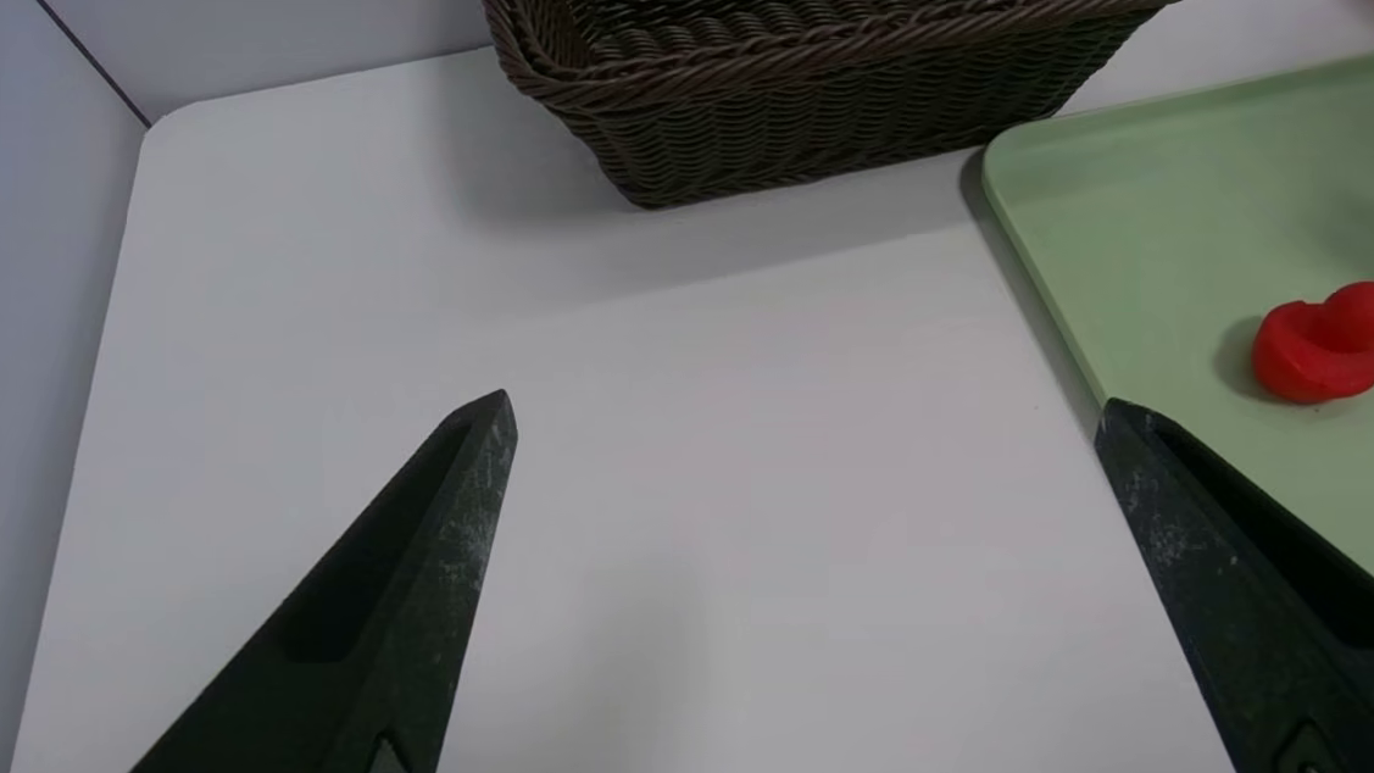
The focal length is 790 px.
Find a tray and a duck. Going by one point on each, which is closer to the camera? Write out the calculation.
Tray: pixel (1190, 220), depth ≈ 36.9 cm
Duck: pixel (1323, 346), depth ≈ 30.4 cm
Depths: 30.4 < 36.9
Closer: duck
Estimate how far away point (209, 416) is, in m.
0.344
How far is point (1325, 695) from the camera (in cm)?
7.2
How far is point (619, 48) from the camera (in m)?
0.439
